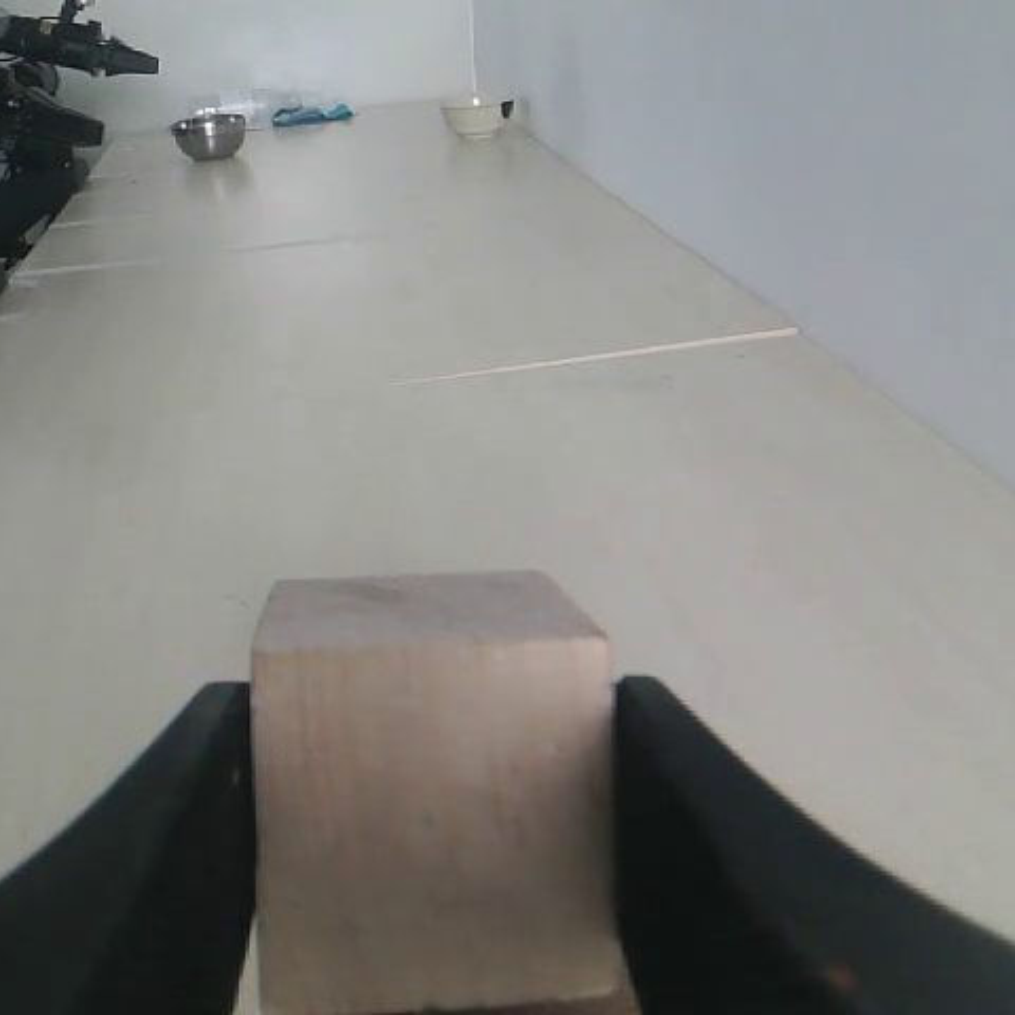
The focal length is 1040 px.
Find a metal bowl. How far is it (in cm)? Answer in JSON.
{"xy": [210, 138], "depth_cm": 166.6}
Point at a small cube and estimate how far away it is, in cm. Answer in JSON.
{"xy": [434, 787], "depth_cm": 10.4}
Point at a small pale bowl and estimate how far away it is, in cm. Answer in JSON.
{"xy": [476, 117], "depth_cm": 159.9}
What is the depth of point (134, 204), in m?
1.448
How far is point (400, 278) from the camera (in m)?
1.010
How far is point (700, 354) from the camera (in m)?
0.773
